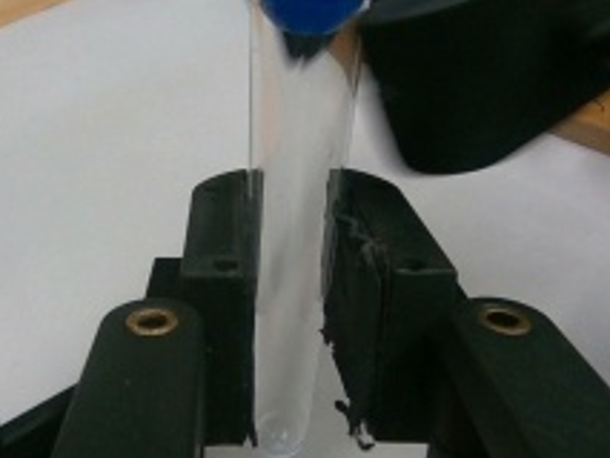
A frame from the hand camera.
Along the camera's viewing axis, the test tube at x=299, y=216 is 8 cm out.
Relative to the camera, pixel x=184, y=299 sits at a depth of 7 cm.
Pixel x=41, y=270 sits 27 cm from the camera.
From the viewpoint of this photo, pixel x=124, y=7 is 45 cm away.
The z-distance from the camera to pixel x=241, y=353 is 8 cm.
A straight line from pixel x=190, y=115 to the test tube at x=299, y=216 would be 30 cm long.
